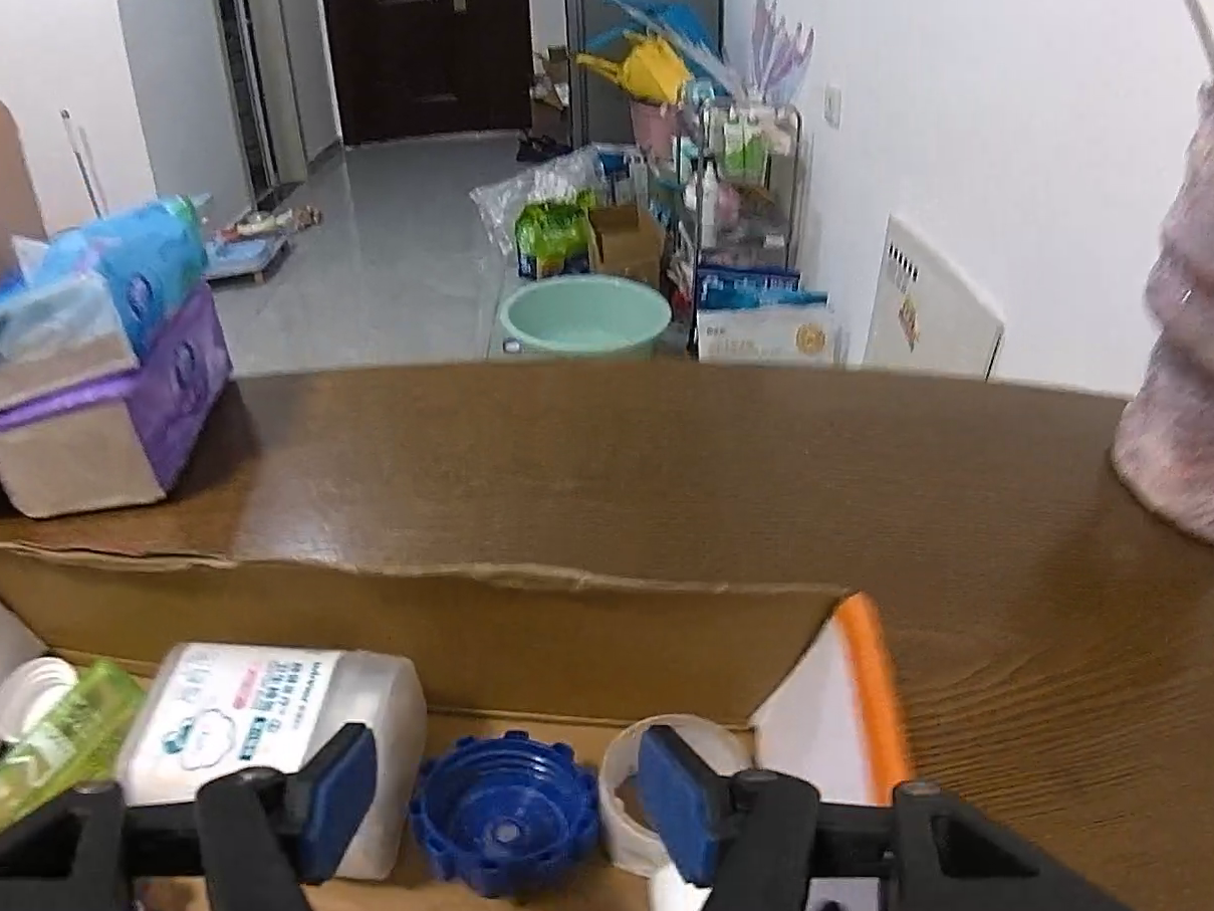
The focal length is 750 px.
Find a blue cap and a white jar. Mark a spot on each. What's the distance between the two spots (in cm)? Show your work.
Blue cap: pixel (503, 825), depth ~ 21.0 cm
White jar: pixel (267, 724), depth ~ 20.4 cm
Gap in the image plane ~ 7.4 cm
Depth gap = 21.0 - 20.4 = 0.6 cm
Straight-line distance = sqrt(gap in the image plane**2 + depth gap**2) = sqrt(7.4**2 + 0.6**2) = 7.4 cm
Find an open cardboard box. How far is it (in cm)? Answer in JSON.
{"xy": [408, 624], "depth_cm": 22.7}
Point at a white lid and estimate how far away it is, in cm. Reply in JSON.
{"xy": [31, 694], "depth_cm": 24.8}
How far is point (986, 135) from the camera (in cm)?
75.6
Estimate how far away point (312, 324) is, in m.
2.289
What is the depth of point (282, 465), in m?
0.371
